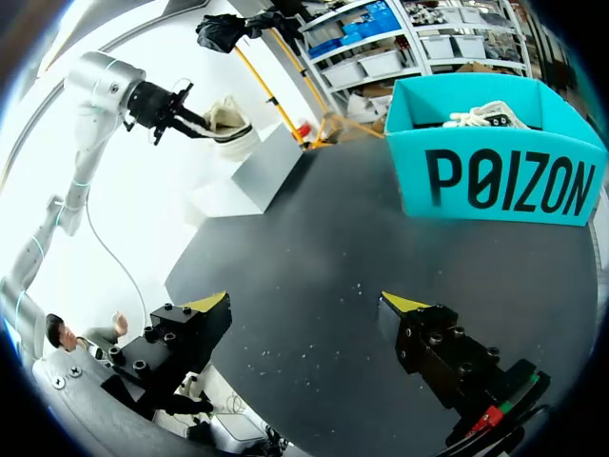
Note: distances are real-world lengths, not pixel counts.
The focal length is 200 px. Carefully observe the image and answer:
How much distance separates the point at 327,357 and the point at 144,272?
1567 mm

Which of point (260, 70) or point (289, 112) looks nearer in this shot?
point (260, 70)

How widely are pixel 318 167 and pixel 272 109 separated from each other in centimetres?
173.6

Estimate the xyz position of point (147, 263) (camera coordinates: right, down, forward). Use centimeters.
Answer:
(-120.5, 27.8, 116.4)

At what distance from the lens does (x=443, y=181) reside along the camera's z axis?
0.217 metres

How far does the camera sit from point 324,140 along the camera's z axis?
7.093ft

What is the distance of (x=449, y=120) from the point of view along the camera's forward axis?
1.117ft

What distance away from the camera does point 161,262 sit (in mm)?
1241

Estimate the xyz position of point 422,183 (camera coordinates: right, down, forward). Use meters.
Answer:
(0.158, -0.060, 0.240)

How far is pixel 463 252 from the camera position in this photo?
0.218 metres

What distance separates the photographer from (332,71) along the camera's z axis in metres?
1.707

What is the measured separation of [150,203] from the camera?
117.8 centimetres

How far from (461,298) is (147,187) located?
5.688ft

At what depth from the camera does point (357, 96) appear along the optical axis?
2014mm

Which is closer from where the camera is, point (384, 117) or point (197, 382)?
point (197, 382)

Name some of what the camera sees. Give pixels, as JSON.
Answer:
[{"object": "teal box", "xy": [495, 162]}]

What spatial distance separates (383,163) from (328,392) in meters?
0.458

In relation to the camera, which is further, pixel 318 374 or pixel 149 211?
pixel 149 211
